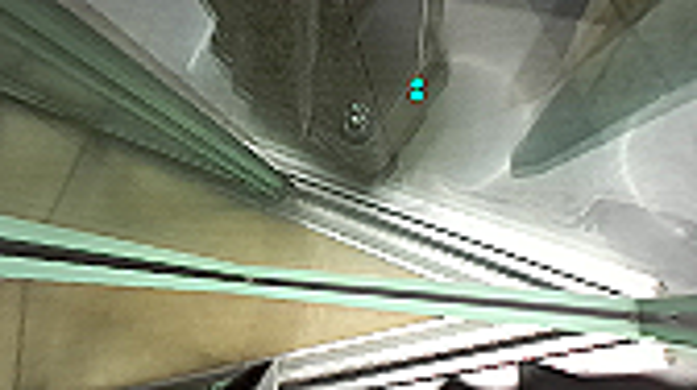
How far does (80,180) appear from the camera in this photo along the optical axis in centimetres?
143.5

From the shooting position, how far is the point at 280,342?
0.995 m

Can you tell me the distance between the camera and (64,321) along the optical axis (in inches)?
48.00

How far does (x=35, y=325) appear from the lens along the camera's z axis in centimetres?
124.8

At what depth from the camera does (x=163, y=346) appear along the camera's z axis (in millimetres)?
1094
